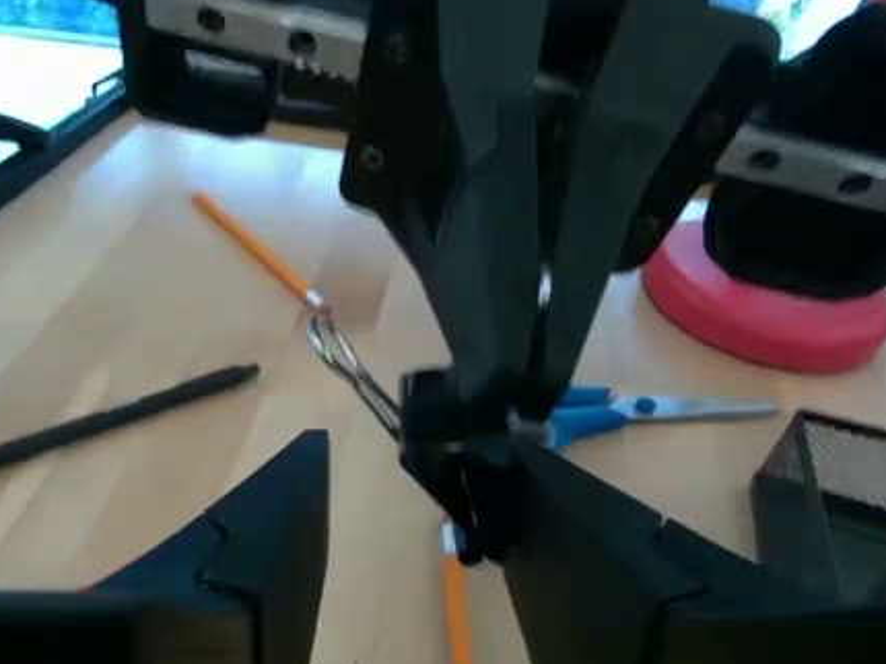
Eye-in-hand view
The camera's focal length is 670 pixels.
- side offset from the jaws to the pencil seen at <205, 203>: Left by 12 cm
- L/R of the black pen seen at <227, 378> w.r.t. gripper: Left
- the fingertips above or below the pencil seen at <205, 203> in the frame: Below
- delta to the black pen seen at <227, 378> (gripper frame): Left by 7 cm, down by 8 cm, forward by 23 cm
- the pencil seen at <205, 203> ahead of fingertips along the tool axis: 42 cm
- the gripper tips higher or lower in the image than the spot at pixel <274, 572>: Higher
